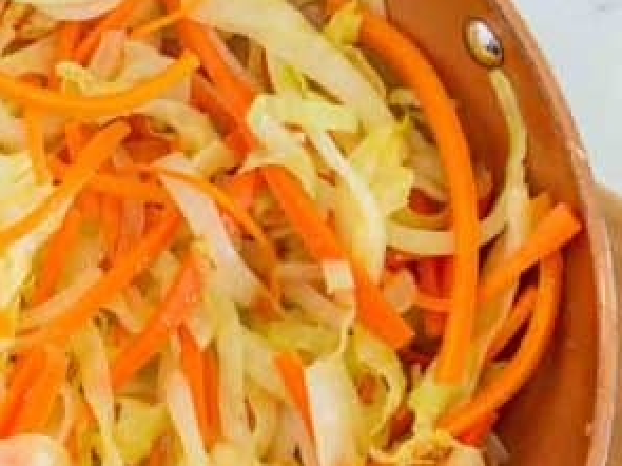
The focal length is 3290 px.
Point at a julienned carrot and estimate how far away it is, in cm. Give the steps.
Pixel: (452, 169)
Opposite edges: (365, 7), (460, 378)
Apparent span = √((460 - 365)² + (378 - 7)²) = 383 px
True span ≈ 8.3 cm
Distance from the camera = focal length × true span / apparent span = 3290 × 8.3 / 383 = 71.3 cm
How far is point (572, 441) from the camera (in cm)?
69.8
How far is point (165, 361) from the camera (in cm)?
71.2
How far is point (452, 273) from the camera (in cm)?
71.3
